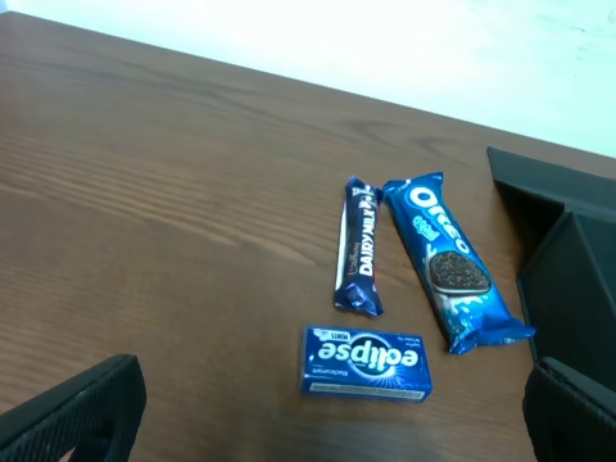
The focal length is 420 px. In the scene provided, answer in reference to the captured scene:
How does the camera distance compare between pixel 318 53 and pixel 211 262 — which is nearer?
pixel 211 262

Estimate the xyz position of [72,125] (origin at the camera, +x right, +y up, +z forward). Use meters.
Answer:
(-0.233, 0.105, 0.425)

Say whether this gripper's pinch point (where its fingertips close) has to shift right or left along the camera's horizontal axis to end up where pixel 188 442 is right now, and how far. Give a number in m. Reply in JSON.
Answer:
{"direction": "left", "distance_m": 0.067}

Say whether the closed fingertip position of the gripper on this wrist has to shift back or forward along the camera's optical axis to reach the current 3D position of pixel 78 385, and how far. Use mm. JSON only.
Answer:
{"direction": "back", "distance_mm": 17}

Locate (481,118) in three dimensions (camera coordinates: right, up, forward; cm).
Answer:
(25.2, 16.3, 58.8)

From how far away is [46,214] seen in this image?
12.90 inches

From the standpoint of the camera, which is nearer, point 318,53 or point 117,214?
point 117,214

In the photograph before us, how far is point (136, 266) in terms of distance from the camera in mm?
303

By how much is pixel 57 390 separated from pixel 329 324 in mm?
225

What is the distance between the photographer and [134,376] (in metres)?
0.095

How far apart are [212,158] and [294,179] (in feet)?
0.275

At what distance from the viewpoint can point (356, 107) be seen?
1.837ft

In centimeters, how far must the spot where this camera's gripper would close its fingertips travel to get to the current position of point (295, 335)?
18.8

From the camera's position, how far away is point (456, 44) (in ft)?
1.772

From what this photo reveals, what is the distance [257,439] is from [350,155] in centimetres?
31.6

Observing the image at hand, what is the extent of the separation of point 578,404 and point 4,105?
0.527 metres

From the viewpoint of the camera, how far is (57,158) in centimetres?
38.0

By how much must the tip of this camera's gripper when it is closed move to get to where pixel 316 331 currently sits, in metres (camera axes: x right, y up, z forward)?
(0.001, -0.028, 0.160)

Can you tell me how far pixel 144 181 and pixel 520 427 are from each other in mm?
345

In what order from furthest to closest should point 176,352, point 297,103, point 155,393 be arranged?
point 297,103, point 176,352, point 155,393

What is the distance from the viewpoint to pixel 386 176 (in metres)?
0.441

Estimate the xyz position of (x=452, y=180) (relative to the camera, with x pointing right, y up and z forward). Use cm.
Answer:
(16.2, 5.7, 45.8)

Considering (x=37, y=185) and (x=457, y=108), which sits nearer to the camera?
(x=37, y=185)

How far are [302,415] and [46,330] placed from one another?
0.161m

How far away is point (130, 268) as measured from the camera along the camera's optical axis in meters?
0.300

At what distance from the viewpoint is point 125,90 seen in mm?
494

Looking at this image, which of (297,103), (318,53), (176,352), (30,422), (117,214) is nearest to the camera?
(30,422)
